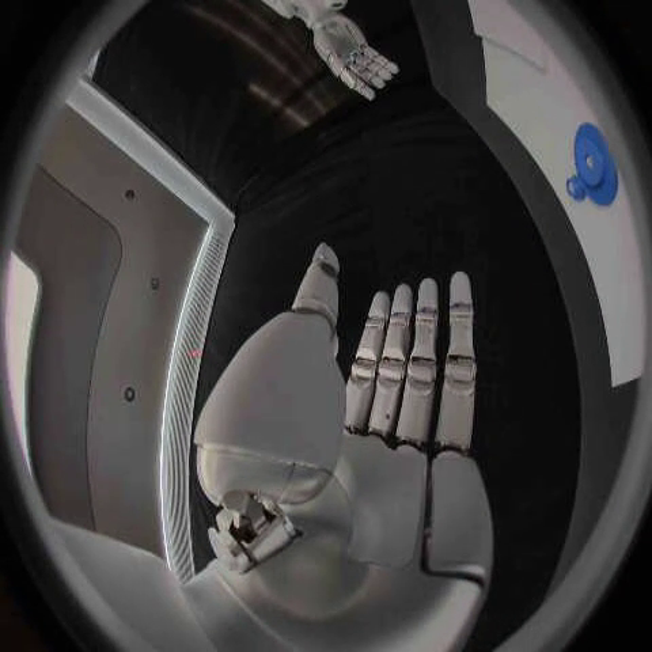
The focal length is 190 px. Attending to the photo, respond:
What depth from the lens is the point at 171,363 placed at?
1.06 meters

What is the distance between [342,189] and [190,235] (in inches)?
49.08

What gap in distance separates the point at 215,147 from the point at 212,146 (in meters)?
0.02

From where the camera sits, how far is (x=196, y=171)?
1.09 meters

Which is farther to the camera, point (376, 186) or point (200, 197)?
point (200, 197)

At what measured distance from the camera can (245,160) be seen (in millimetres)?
1106

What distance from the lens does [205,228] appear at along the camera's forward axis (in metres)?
1.28

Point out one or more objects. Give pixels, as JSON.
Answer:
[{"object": "board", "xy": [544, 97]}]

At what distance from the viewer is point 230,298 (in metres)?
1.26

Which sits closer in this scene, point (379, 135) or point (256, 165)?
point (379, 135)

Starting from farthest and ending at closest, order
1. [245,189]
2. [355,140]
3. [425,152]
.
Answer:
[245,189] > [355,140] > [425,152]

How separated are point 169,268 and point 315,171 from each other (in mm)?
1220

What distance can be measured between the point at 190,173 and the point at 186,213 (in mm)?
296

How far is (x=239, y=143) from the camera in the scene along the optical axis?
96.6cm

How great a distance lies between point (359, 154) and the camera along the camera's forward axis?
2.854 ft

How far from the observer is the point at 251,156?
1084 mm

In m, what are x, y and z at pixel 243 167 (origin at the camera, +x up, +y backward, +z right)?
(1.021, -1.159, -0.686)

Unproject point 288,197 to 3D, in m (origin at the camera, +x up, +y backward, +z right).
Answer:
(0.718, -1.131, -0.283)
